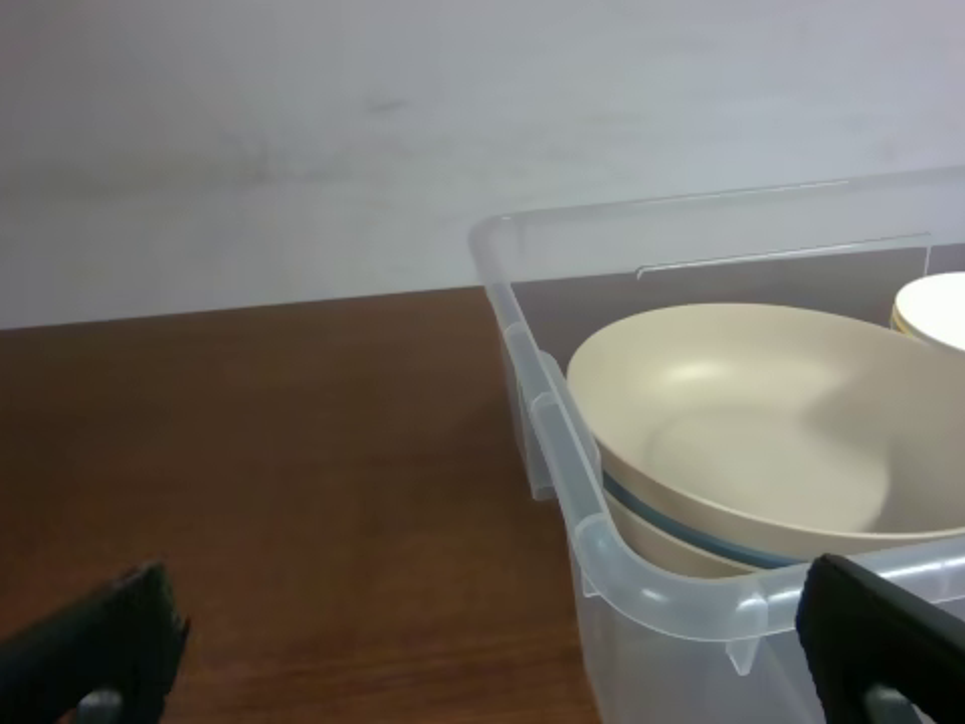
### Where's the container seen at 813,244 relative to the claw, left or right?
a) left b) right
b

### Is the white bowl seen at 797,431 beyond where the jaws end up after a 17 inches advance along their pointing direction?
a) No b) Yes
a

### How much more forward travel do the fingers need to be level with the container seen at 813,244?
a) 6.5 inches b) 12.5 inches c) 24.2 inches
b

### How far laterally do the gripper fingers have to travel to be aligned with the white bowl seen at 797,431?
a) left: 6.4 inches b) right: 6.4 inches
b

